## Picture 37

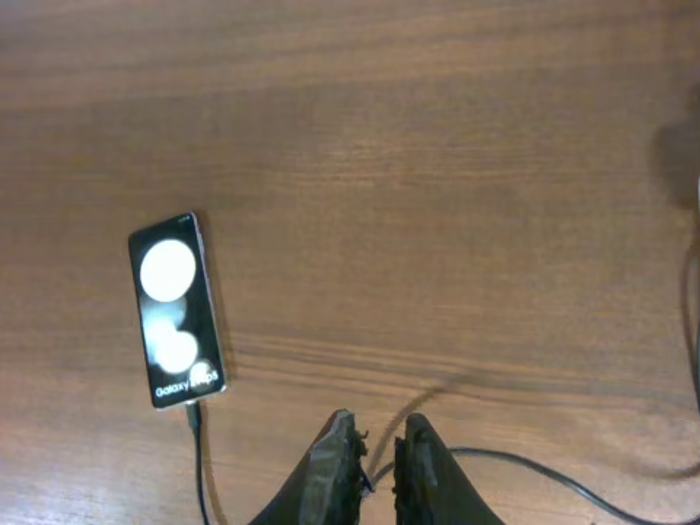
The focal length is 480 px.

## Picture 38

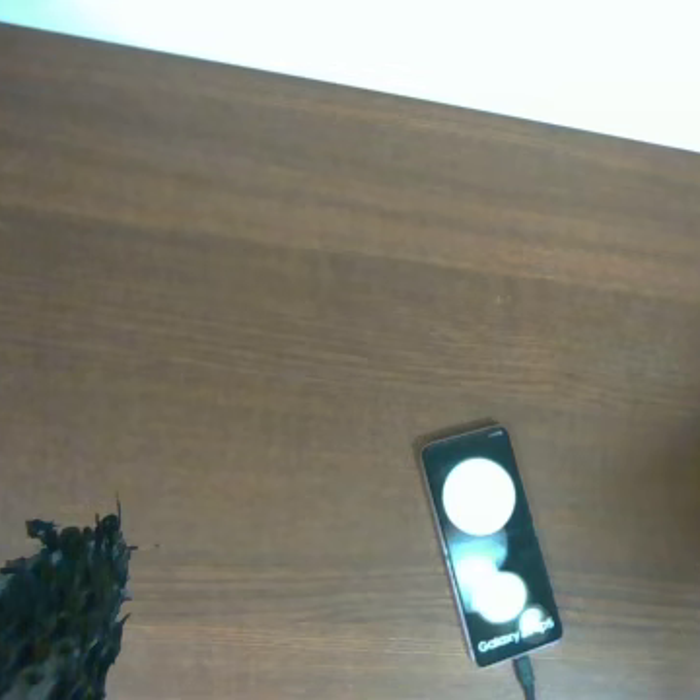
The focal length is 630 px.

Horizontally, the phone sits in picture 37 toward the left.
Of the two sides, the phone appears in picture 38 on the right.
